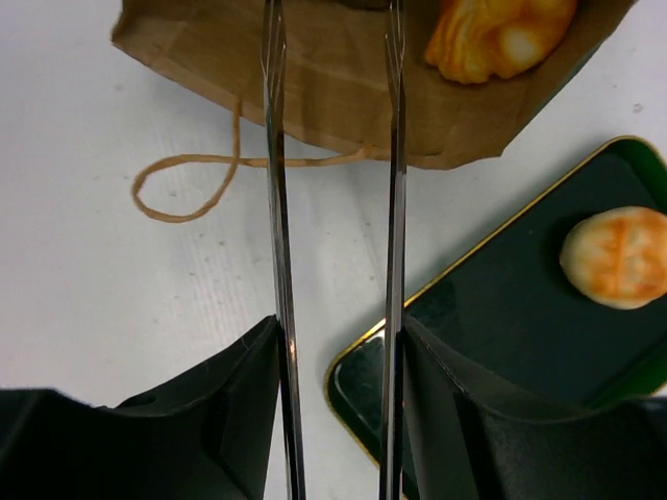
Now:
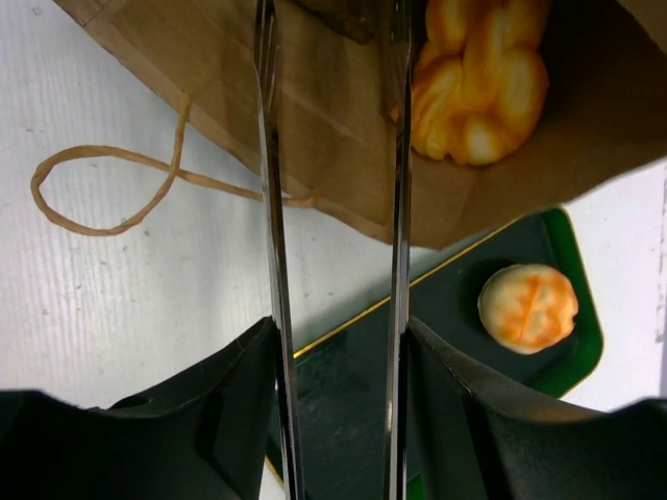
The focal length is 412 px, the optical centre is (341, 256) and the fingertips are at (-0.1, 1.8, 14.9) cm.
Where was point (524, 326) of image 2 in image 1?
[618, 276]
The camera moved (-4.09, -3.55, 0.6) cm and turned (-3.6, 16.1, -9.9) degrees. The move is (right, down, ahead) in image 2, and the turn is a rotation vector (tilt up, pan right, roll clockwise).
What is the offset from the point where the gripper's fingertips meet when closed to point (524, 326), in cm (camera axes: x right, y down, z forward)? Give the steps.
Same point in image 1: (618, 276)
Lens distortion: small
With the camera's turn undone = (618, 276) rotated by (3.6, -16.1, 9.9) degrees = (469, 281)
Parallax in x = 469 − 524 = -55 px
Pixels from centre = 469 − 341 = 128 px
Depth = (focal length × move right − pixels from centre × move ahead) ÷ parallax = (412 × (-4.09) − 128 × 0.6) ÷ (-55) = (-1685.08 − 76.8) ÷ (-55) = -1761.88 ÷ (-55) = 32.0 cm
Right of the camera = (x − centre x) × depth ÷ focal length = (524 − 341) × 32.0 ÷ 412 = 14.2 cm
Down from the camera = (y − centre y) × depth ÷ focal length = (326 − 256) × 32.0 ÷ 412 = 5.4 cm
Offset = (right, down, depth) − fingertips = (14.2, 5.4, 32.0) − (-0.1, 1.8, 14.9) = (14.3, 3.6, 17.1) cm
Between the fingers? no
